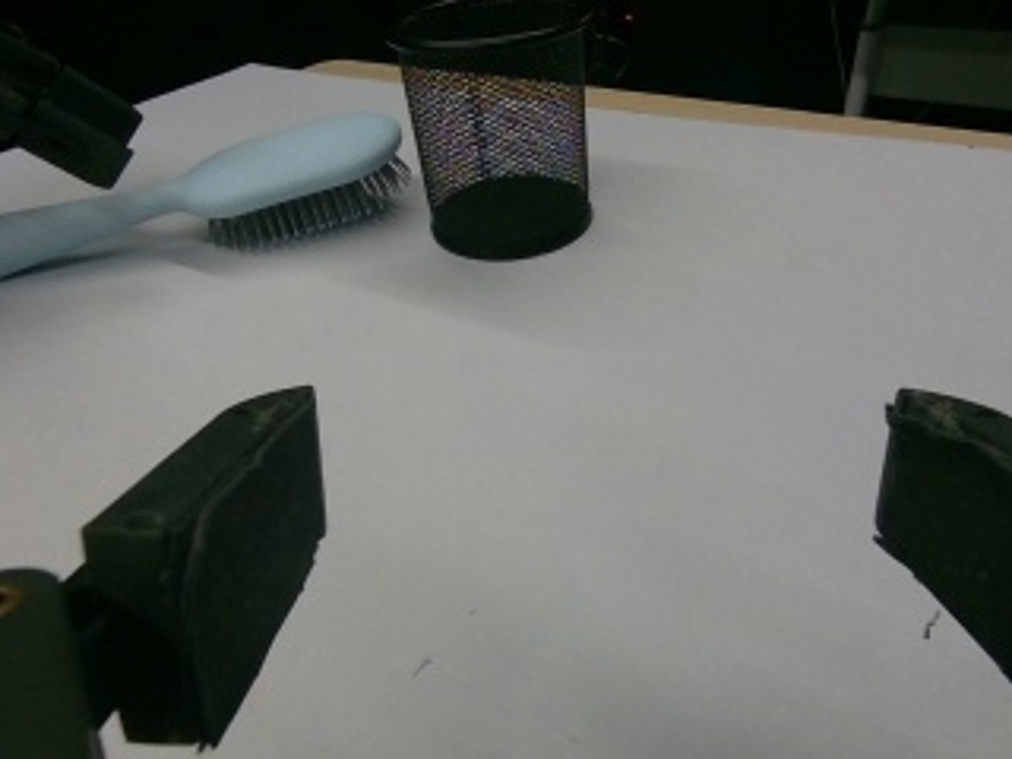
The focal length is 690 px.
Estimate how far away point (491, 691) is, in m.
0.169
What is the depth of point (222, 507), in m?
0.066
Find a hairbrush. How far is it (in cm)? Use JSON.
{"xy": [311, 178], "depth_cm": 33.3}
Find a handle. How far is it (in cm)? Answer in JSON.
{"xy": [17, 241], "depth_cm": 34.5}
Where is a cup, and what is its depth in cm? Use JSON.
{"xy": [491, 55], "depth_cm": 26.6}
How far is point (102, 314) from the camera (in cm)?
31.8
